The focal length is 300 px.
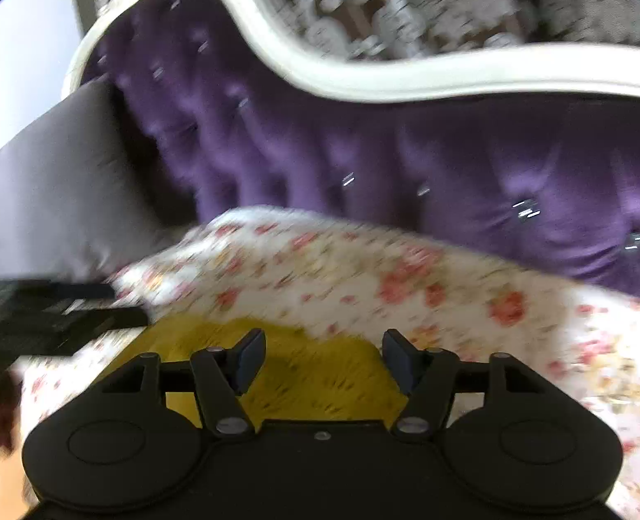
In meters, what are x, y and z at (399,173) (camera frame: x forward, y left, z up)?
(0.263, -0.072, 0.079)

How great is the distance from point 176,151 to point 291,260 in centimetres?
33.9

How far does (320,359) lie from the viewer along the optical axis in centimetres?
13.2

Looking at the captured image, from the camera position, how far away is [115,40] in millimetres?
372

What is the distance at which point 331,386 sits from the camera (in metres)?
0.121

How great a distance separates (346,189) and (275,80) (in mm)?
177

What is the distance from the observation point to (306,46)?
308mm

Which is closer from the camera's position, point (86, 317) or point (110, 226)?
point (86, 317)

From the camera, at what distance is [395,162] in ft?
0.861

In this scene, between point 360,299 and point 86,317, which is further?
point 360,299

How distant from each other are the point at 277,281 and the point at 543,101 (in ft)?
0.836

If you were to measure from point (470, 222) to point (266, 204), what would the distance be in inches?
10.88

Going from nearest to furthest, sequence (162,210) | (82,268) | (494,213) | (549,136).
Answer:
(549,136), (494,213), (82,268), (162,210)

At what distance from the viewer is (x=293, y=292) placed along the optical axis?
0.241 metres

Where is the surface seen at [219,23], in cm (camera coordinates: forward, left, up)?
(32.9, 14.6, 34.3)

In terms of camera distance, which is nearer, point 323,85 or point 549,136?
point 549,136

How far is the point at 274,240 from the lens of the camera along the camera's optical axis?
11.76 inches

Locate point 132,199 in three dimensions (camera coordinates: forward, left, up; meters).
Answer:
(0.395, 0.283, 0.091)

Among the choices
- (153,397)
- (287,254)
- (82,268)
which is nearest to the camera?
(153,397)

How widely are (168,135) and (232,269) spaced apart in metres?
0.313

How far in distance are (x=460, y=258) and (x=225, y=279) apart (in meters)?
0.213

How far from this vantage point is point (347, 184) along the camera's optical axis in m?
0.317

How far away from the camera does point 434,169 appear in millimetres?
233
